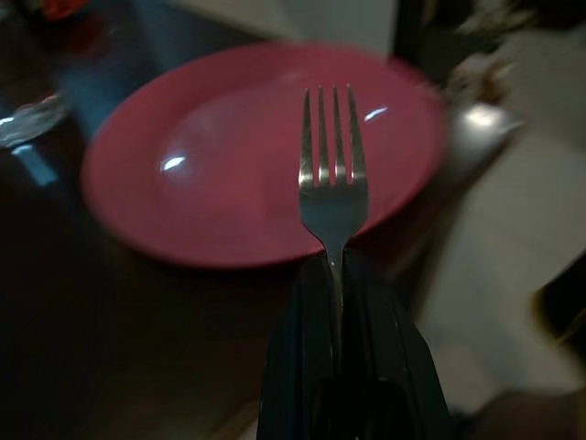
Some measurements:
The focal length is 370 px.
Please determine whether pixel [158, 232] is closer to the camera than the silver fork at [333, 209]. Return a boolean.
false

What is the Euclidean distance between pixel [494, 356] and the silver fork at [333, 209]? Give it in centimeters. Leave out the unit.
86.5

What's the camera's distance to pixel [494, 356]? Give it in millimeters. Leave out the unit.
813

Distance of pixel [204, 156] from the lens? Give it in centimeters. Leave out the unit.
24.7

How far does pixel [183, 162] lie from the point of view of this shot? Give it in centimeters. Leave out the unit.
24.5

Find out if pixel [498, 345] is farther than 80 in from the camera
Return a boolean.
false

